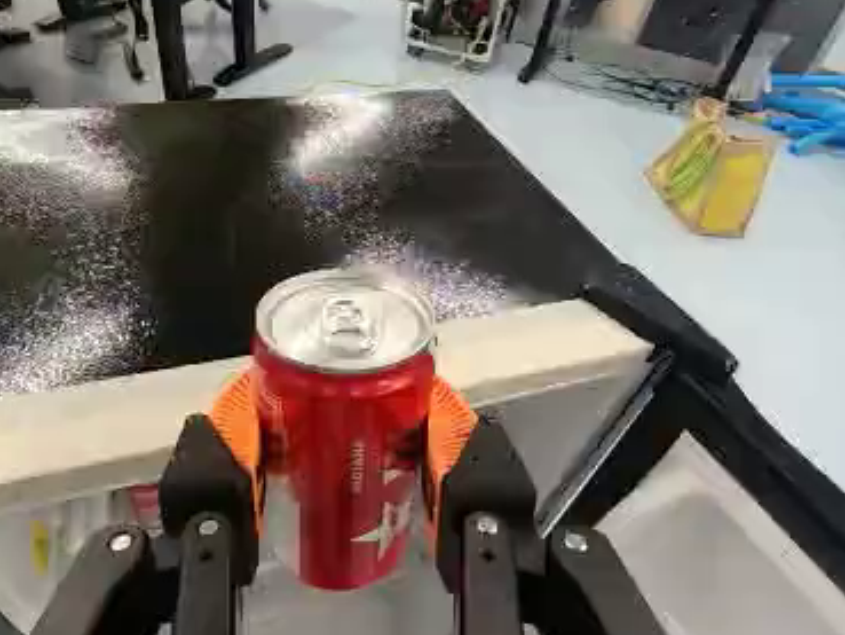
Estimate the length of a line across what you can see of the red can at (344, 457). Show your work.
Real span: about 11.7 cm
Endpoints: (344, 271), (344, 588)
Span in pixels = 588 - 271 = 317 px
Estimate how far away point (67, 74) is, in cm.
241.0
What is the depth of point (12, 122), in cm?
47.8
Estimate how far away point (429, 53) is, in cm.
288.7
